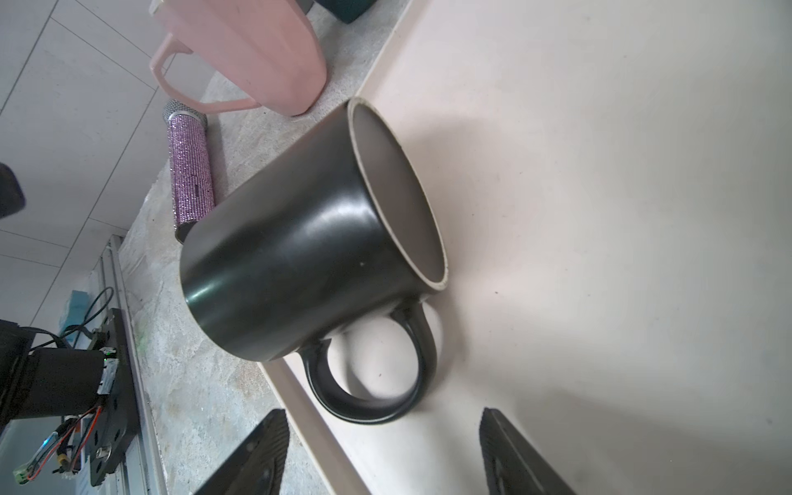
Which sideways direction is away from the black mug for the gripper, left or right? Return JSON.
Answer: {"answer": "right"}
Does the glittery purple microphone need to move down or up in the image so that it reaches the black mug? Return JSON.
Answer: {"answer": "down"}
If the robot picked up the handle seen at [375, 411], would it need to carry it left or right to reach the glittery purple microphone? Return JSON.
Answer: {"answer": "left"}
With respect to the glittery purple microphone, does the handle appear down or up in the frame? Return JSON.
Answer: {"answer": "down"}
